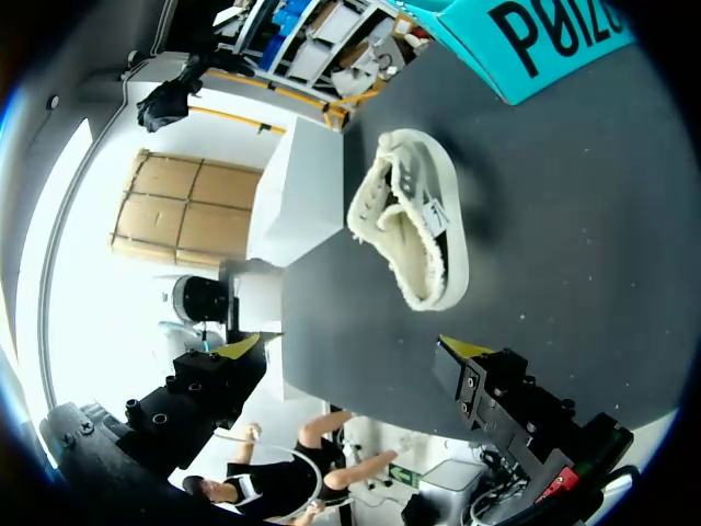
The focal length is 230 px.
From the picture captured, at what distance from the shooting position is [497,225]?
0.214 metres

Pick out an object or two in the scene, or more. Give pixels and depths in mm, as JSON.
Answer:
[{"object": "shoe", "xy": [411, 236], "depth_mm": 275}]

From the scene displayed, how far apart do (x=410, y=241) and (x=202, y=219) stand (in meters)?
1.500

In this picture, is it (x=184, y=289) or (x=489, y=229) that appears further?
(x=184, y=289)

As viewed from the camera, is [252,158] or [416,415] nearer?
[416,415]

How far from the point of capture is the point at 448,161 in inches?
10.50

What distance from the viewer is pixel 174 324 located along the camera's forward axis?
31.8 cm

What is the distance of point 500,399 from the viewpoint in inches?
2.03

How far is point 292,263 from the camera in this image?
712 mm

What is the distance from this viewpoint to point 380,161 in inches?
10.74

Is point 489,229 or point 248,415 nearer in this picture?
point 489,229

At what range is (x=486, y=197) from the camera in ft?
0.748

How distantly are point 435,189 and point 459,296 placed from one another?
0.123 m

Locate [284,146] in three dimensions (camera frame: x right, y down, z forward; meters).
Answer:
(-0.188, -0.319, 0.578)

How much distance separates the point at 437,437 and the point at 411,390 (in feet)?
3.188

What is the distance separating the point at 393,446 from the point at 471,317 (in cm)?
129.1

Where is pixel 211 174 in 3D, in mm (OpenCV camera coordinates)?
(-1026, -629, 1409)

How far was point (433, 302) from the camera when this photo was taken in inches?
8.72
